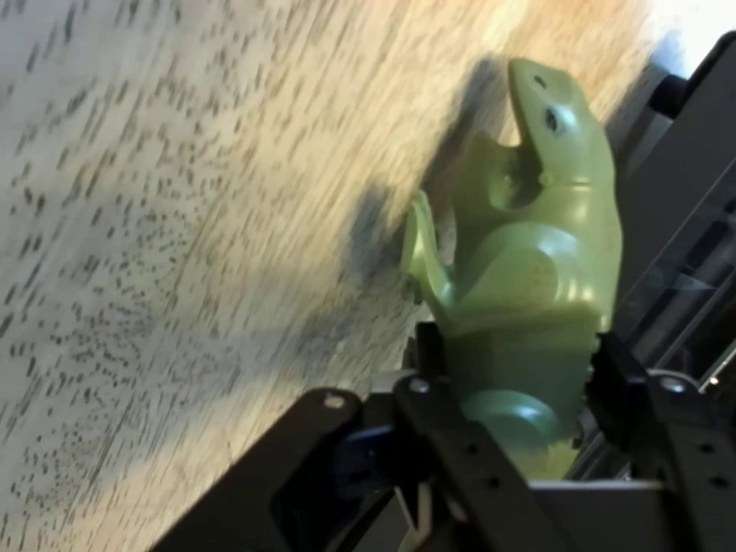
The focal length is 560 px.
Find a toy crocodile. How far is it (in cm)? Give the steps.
Position in the image: (522, 296)
Endpoints: (403, 249), (616, 282)
Apparent size = √((616 - 403)² + (282 - 249)²) = 216 px
Actual size ≈ 5.5 cm
Depth = focal length · actual size / apparent size = 560 · 5.5 / 216 = 14.3 cm
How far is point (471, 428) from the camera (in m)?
0.099
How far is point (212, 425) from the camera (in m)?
0.178
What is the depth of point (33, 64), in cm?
8.5
